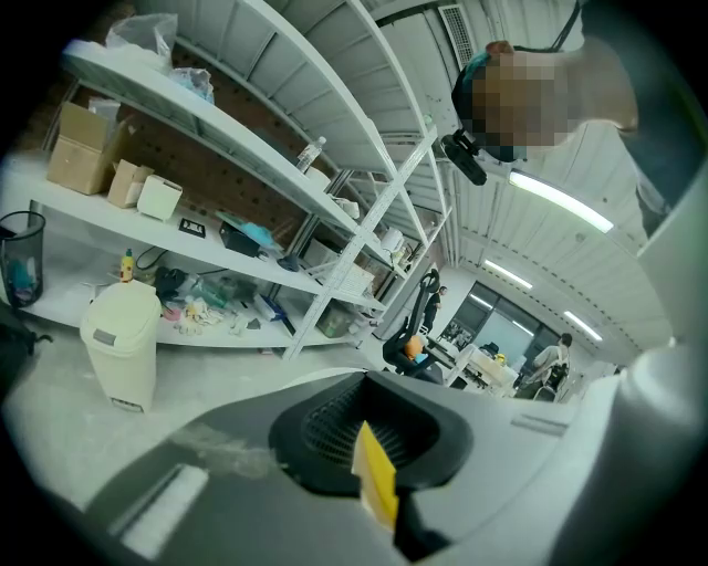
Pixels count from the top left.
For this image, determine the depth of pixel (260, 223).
Around 1.066 metres.
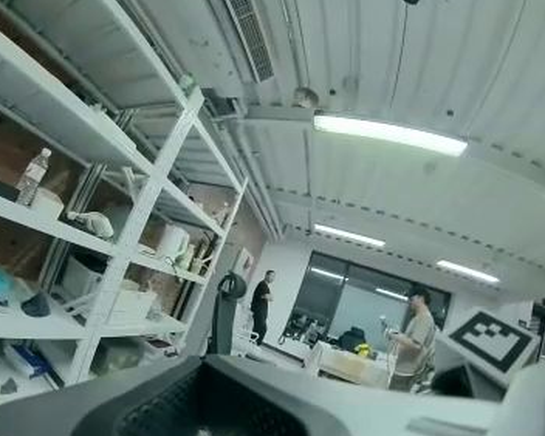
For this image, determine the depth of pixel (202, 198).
Around 2.567 metres.
